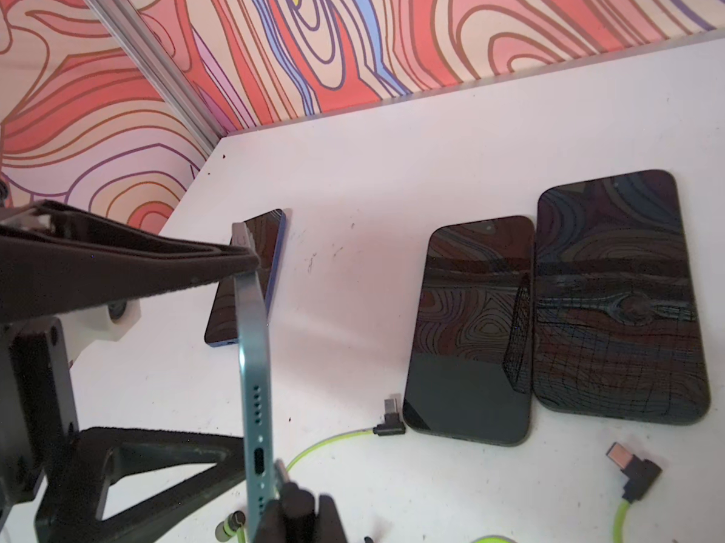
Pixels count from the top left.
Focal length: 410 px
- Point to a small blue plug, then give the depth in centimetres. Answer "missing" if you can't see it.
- missing
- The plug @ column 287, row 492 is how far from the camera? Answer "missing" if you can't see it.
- approximately 8.9 cm
